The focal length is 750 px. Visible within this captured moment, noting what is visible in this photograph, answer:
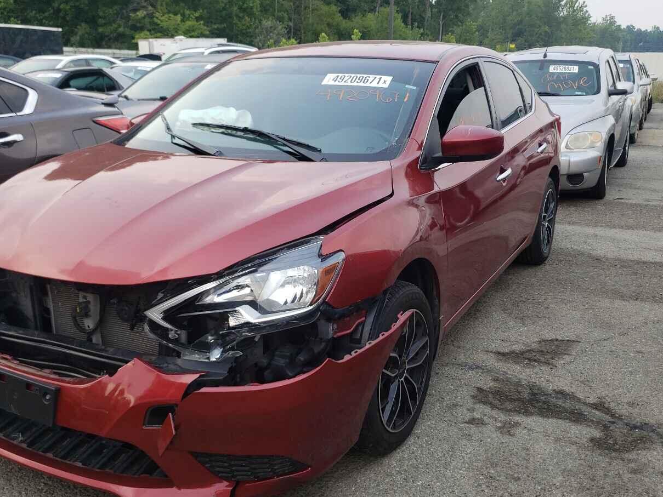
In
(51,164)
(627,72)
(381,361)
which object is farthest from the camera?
(627,72)

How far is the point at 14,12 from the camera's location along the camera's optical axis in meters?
54.1

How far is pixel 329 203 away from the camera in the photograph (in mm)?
2705

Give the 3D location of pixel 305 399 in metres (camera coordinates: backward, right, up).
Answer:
(-2.38, -0.08, -0.48)

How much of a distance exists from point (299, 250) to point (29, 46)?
28065 mm

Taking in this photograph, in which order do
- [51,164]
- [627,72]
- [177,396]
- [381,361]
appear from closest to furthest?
[177,396] < [381,361] < [51,164] < [627,72]

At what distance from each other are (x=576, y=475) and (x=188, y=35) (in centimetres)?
5334

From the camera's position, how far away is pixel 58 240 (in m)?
2.53

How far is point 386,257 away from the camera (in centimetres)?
276

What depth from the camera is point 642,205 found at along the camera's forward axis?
8.49m

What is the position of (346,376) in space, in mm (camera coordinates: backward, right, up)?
(-2517, 52, -433)

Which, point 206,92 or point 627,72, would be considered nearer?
point 206,92

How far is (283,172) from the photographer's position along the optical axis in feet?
9.89

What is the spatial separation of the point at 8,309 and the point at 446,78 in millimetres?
2289

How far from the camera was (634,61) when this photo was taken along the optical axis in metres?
17.2

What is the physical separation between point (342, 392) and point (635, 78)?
14905 mm

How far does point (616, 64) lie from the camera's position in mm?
11023

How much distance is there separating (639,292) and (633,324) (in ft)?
2.37

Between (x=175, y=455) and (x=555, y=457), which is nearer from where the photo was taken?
(x=175, y=455)

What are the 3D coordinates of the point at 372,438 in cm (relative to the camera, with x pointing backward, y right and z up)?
(-289, 16, -74)

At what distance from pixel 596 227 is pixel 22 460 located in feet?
20.4

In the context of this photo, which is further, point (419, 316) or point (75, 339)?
point (419, 316)

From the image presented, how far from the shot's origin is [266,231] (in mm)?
2486
